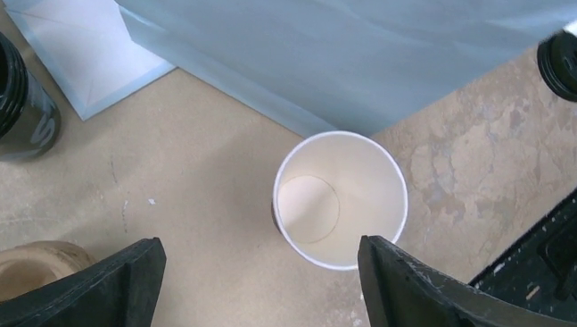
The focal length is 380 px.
Estimate how far from the lens the surface at (176,85) is. I need it in cm. Digits only. Answer: 35
Depth to the surface at (351,274), please. I need it in cm. Digits only. Answer: 35
Tell me the distance between the surface at (249,259) and the surface at (351,274). I need it in cm. Digits only. Answer: 9
So how far away from us is the surface at (116,300) in this picture? I need it in cm. Digits only. Answer: 10
The surface at (192,51) is how far from the camera? I need it in cm. Digits only. Answer: 29
the depth at the surface at (249,259)? I need it in cm. Digits only. Answer: 33
distance from camera to the surface at (373,187)? I need it in cm. Digits only. Answer: 29
